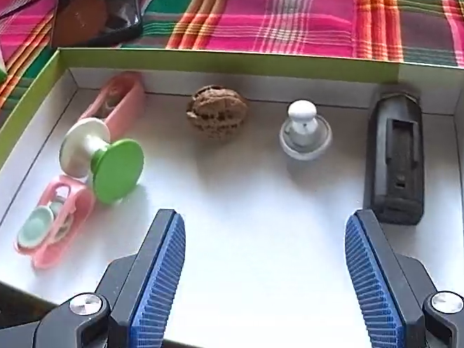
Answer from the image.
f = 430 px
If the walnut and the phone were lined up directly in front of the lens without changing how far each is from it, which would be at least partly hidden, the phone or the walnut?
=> the phone
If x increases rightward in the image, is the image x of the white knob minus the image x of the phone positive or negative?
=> positive
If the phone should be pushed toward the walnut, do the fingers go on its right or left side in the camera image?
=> left
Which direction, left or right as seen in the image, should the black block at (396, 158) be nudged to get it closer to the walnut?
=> left
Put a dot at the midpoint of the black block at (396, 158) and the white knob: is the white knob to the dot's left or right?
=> left
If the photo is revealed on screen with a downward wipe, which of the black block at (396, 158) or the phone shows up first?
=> the phone
